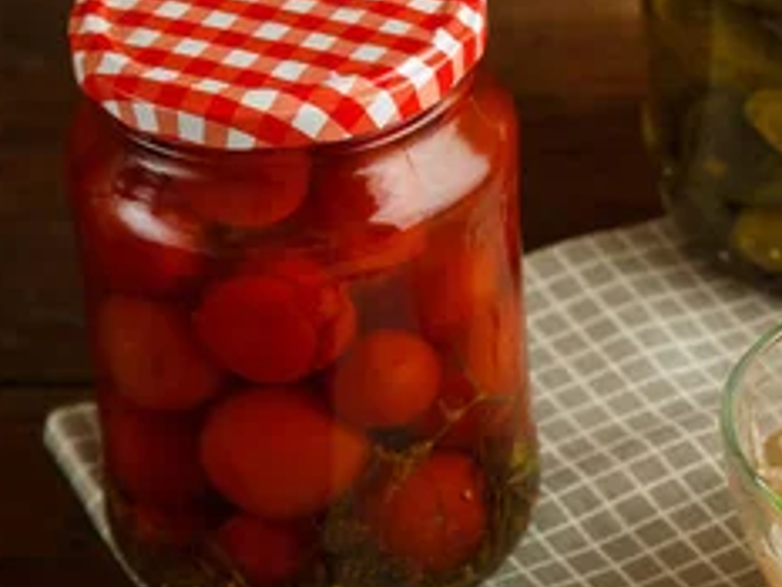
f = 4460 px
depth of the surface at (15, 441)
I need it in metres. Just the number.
1.021
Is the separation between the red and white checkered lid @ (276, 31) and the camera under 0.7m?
no
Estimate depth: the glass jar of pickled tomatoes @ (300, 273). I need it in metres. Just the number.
0.896
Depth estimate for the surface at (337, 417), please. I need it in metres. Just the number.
0.913
